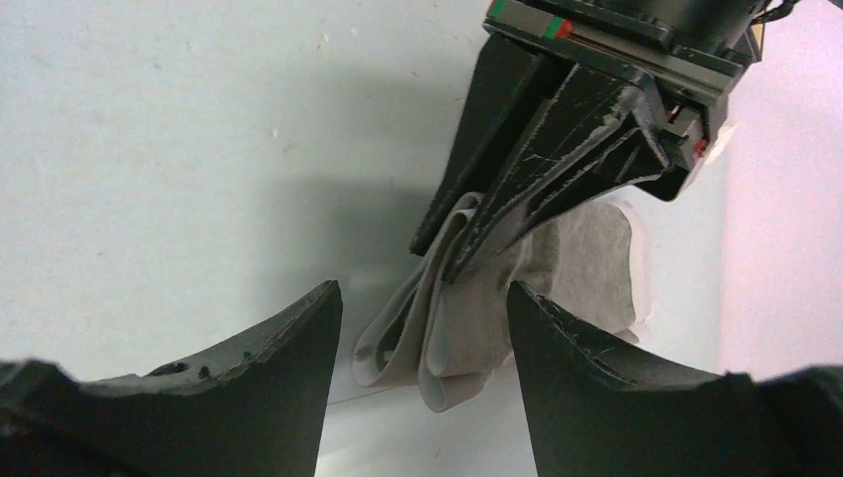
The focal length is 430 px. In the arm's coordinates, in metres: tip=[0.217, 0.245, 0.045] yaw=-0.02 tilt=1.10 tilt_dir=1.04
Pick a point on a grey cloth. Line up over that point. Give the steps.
Grey cloth: at (434, 345)
Spot straight below the gripper: (366, 282)
Gap right in the picture ≈ 0.003 m
Gap up in the picture ≈ -0.020 m
Picture right, in the arm's axes = (cos(yaw), sin(yaw)) = (cos(-0.02), sin(-0.02)) = (1.000, -0.020)
Picture up, in the arm's axes = (-sin(yaw), cos(yaw)) = (0.020, 1.000)
Move = gap right * picture right + gap up * picture up = 0.003 * (1.000, -0.020) + (-0.020) * (0.020, 1.000) = (0.003, -0.020) m
Goal = tip + move = (0.217, 0.245) + (0.003, -0.020) = (0.220, 0.225) m
Distance to move = sqrt(0.003^2 + (-0.020)^2) = 0.02022 m
Lined up already (within 0.02 m)? 0.02022 >= 0.02, so no
